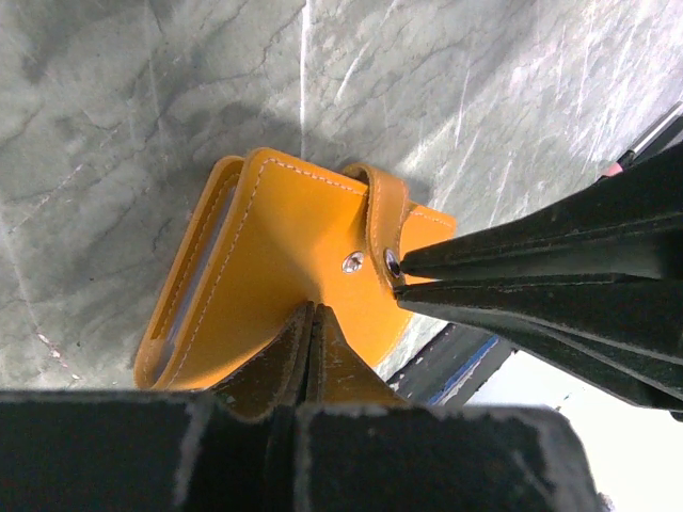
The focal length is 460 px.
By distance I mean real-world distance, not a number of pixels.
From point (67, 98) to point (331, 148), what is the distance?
0.075 m

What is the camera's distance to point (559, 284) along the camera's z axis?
4.35 inches

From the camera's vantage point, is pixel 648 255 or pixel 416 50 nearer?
pixel 648 255

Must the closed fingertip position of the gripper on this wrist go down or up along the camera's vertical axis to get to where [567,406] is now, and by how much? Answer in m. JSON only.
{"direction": "down", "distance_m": 0.245}

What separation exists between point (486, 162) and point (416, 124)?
6.0 centimetres

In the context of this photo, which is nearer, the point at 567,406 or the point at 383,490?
the point at 383,490

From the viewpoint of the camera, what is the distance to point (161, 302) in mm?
128

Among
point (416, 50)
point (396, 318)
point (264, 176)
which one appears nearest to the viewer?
point (264, 176)

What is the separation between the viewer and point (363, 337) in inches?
7.13

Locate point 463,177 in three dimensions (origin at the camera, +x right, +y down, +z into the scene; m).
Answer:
(0.054, -0.035, 0.206)

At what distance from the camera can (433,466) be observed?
31 mm

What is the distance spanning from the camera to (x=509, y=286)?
0.383ft

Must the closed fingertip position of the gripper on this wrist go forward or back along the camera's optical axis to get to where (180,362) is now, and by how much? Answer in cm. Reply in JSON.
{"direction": "back", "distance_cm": 2.8}

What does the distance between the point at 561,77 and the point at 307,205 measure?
16.5 centimetres

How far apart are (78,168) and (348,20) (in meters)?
0.080

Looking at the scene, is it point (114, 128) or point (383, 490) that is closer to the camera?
point (383, 490)

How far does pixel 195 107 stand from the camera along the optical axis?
11.0cm

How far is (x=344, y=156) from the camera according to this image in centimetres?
15.1

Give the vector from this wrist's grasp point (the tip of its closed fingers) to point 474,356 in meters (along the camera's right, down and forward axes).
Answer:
(0.103, 0.053, 0.180)

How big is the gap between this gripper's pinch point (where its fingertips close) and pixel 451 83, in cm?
9.7

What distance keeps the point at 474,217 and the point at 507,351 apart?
0.180 metres

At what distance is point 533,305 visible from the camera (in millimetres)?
108

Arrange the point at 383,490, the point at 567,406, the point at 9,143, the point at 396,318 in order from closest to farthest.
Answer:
the point at 383,490
the point at 9,143
the point at 396,318
the point at 567,406

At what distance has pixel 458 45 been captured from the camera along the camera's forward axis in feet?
0.527

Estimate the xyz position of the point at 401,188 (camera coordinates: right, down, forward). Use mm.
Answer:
(20, -22, 152)

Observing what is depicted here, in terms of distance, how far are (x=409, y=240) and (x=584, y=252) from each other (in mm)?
66

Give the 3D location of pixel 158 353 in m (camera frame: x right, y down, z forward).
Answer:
(-0.052, 0.028, 0.129)
